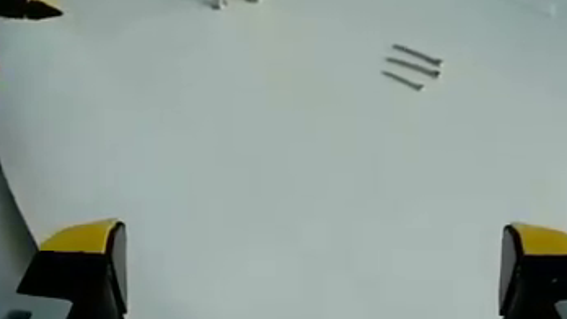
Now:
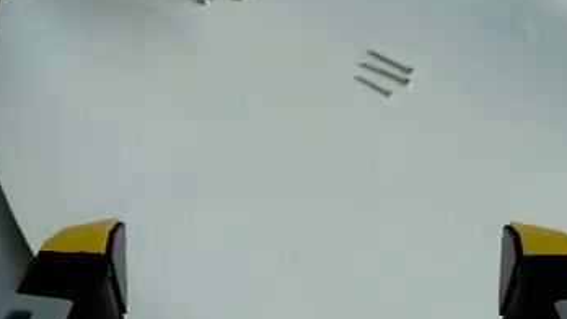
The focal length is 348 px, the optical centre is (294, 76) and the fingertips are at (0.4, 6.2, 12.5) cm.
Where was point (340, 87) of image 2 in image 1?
[366, 84]
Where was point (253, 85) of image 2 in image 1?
[276, 88]
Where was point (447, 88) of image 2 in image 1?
[473, 77]
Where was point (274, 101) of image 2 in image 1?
[299, 104]
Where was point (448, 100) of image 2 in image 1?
[478, 89]
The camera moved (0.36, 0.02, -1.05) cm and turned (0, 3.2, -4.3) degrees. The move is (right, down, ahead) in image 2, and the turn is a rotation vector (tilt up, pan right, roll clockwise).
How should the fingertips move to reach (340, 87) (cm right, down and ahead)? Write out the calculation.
Match in image 1: (366, 84)
Lens distortion: small
Corrected for the turn = (366, 84) rotated by (0, -3.2, 4.3) degrees = (345, 89)
Shift in x = 345 - 340 = 5 px, too small to triangulate
Depth ≈ 31.2 cm
Right of the camera = (x - centre x) × depth / focal length = (340 - 294) × 31.2 / 348 = 4.1 cm
Down from the camera = (y - centre y) × depth / focal length = (87 - 76) × 31.2 / 348 = 1.0 cm
From the fingertips = (right, down, depth) - fingertips = (4.1, 1.0, 31.2) - (0.4, 6.2, 12.5) = (3.7, -5.2, 18.7) cm
If I closed now, would that point be between the fingertips? no
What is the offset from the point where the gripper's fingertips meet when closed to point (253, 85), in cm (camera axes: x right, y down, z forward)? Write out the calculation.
Match in image 1: (276, 88)
Lens distortion: small
Corrected for the turn = (276, 88) rotated by (0, -3.2, 4.3) degrees = (256, 86)
Shift in x = 256 - 253 = 3 px, too small to triangulate
Depth ≈ 30.7 cm
Right of the camera = (x - centre x) × depth / focal length = (253 - 294) × 30.7 / 348 = -3.6 cm
Down from the camera = (y - centre y) × depth / focal length = (85 - 76) × 30.7 / 348 = 0.8 cm
From the fingertips = (right, down, depth) - fingertips = (-3.6, 0.8, 30.7) - (0.4, 6.2, 12.5) = (-4.0, -5.4, 18.2) cm
If I closed now, would that point be between the fingertips? no
